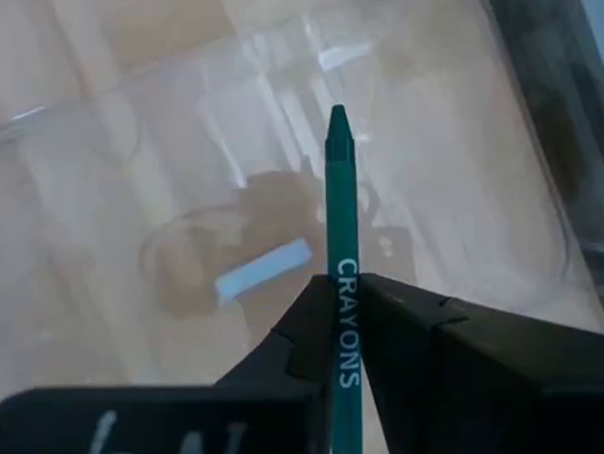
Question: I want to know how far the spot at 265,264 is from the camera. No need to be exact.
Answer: Close to 6 in.

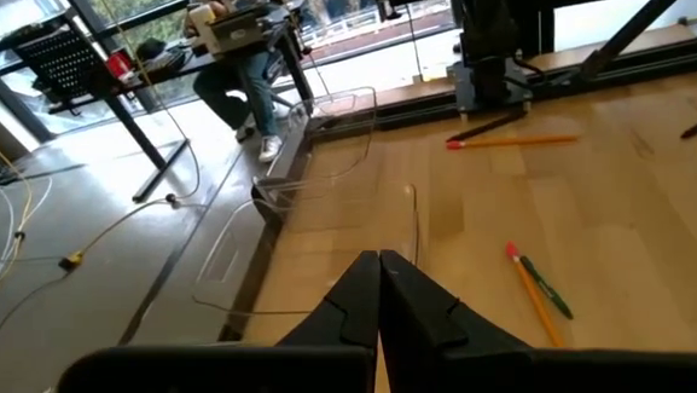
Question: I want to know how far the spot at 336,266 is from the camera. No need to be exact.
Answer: Close to 22 in.

